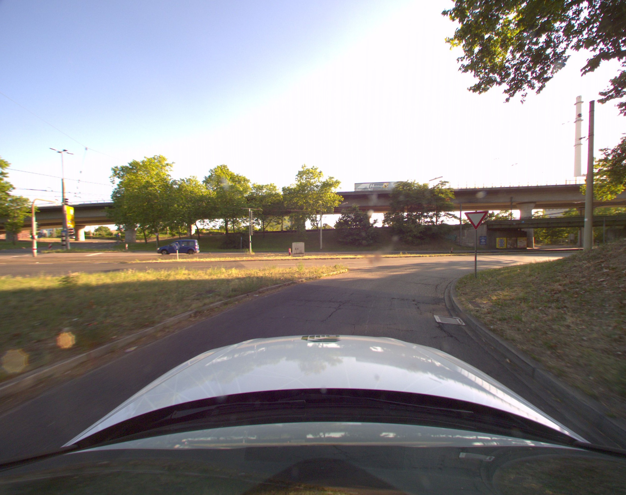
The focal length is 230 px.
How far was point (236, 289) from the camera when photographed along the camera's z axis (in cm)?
709

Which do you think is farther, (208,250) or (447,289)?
(208,250)

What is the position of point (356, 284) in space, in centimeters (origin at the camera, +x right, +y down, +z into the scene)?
(156, 151, 927)

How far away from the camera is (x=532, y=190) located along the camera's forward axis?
59.7 meters

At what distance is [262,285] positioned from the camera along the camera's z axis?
8074 millimetres

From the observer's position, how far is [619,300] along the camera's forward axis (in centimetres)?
422

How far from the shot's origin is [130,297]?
227 inches

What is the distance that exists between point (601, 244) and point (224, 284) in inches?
532

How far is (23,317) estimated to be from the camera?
4.25 meters

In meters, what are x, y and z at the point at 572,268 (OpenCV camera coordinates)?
(7.61, 0.67, 6.99)

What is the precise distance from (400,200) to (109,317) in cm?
5455

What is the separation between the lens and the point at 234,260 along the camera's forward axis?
19.5 metres

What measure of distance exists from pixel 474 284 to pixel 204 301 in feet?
27.8

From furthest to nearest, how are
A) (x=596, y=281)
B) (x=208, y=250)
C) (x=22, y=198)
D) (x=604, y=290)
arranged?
(x=22, y=198) → (x=208, y=250) → (x=596, y=281) → (x=604, y=290)

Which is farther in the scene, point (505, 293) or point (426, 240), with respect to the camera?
point (426, 240)

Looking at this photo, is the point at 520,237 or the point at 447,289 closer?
the point at 447,289

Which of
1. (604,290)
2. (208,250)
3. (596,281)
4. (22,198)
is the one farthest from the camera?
(22,198)

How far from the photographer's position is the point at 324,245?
172 feet

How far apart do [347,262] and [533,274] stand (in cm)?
1300

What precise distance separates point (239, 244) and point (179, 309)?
4305 centimetres

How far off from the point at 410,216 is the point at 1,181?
81.1 meters

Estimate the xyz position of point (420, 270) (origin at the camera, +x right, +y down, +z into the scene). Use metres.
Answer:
(6.41, 1.50, 14.58)

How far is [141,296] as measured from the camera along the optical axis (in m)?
5.87
